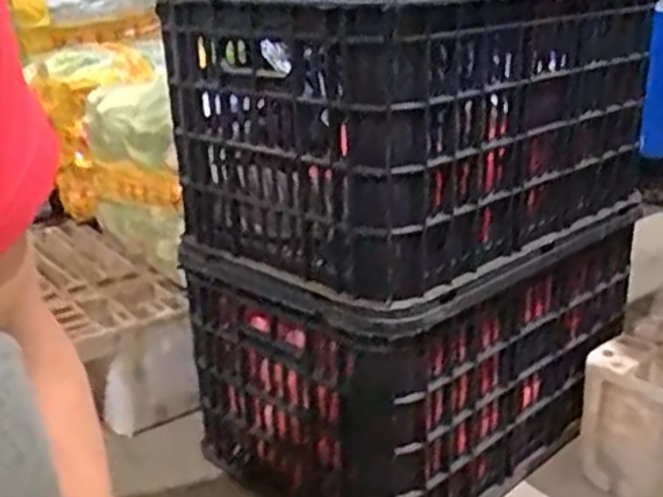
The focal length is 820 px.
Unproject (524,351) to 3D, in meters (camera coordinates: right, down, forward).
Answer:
(0.207, 0.111, 0.878)

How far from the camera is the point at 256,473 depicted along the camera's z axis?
3.037 ft

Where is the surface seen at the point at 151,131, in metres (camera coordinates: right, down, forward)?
(-0.233, -0.152, 1.069)

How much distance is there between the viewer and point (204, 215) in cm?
87.5

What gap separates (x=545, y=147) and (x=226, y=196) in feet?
1.08

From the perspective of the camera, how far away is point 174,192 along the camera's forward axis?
1.04 m

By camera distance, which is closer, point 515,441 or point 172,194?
point 515,441

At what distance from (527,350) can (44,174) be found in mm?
646

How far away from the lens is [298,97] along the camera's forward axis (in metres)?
0.72

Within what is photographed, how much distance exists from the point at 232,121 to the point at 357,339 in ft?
0.81

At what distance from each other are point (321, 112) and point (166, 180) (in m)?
0.40

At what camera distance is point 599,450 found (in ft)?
2.90

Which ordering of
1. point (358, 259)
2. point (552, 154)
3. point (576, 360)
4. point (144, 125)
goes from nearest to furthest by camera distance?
point (358, 259) < point (552, 154) < point (576, 360) < point (144, 125)

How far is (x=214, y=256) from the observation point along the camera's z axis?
2.834 feet

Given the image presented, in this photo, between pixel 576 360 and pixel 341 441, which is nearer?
pixel 341 441

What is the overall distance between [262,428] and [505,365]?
272 millimetres

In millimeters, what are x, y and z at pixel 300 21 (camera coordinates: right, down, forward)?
(-26, -189, 681)

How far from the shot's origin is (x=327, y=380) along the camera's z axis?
2.587 feet

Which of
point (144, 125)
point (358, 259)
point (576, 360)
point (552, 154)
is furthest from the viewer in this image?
point (144, 125)

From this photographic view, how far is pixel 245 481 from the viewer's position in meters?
0.94

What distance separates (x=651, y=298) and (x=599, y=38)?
28.31 inches

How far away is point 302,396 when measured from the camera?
2.715 ft

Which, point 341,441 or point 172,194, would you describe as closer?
point 341,441
